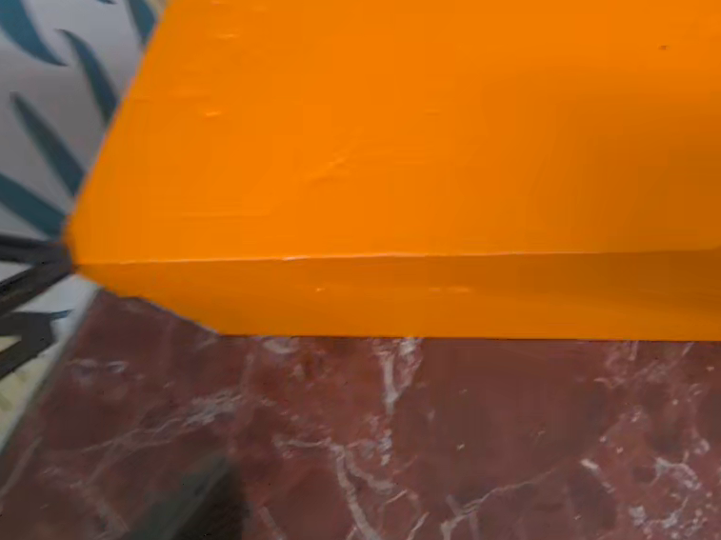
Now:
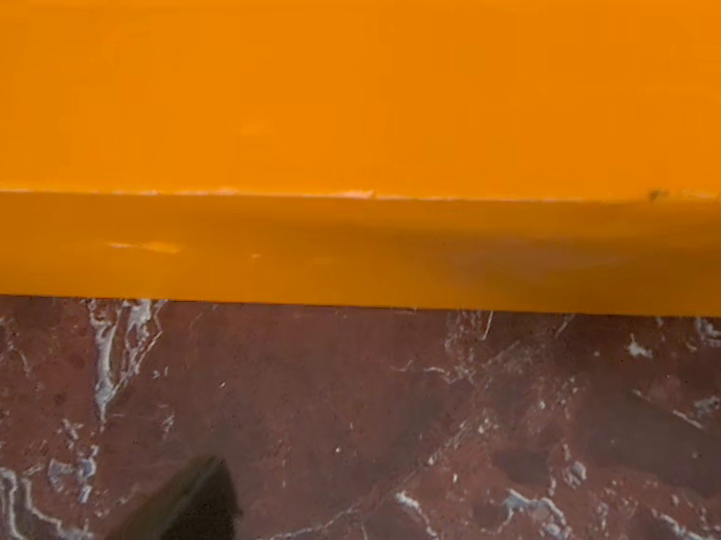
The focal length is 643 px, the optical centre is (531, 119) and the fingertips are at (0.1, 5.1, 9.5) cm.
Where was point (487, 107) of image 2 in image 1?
[638, 207]
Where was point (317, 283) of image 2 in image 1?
[531, 316]
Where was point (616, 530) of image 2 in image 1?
out of view
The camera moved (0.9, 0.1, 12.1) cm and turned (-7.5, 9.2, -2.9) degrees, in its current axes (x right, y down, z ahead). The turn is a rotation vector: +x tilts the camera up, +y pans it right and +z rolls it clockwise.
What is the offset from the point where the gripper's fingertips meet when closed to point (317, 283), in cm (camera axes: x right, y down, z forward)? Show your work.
Match in image 1: (531, 316)
Lens distortion: small
Without the rotation = (531, 316) rotated by (7.5, -9.2, 2.9) degrees = (421, 226)
Disparity in x = 421 − 317 = 104 px
Pixels from centre = 421 − 531 = -110 px
Depth = (focal length × move right − pixels from centre × move ahead) ÷ disparity = (643 × 0.9 − (-110) × 12.1) ÷ 104 = (578.7 − (-1331)) ÷ 104 = 1909.7 ÷ 104 = 18.4 cm
Right of the camera ≈ -6.1 cm
Down from the camera ≈ 4.4 cm
From the fingertips = (right, down, depth) − fingertips = (-6.1, 4.4, 18.4) − (0.1, 5.1, 9.5) = (-6.2, -0.7, 8.9) cm
Would the fingertips close on that exact spot? no
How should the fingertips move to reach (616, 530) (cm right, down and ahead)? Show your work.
Match in image 1: out of view, so can't triangulate
Depth by eye ≈ 18.9 cm
Right of the camera ≈ 2.5 cm
Down from the camera ≈ 11.3 cm
From the fingertips = (right, down, depth) − fingertips = (2.5, 11.3, 18.9) − (0.1, 5.1, 9.5) = (2.4, 6.2, 9.4) cm
Would the fingertips close on that exact spot? no
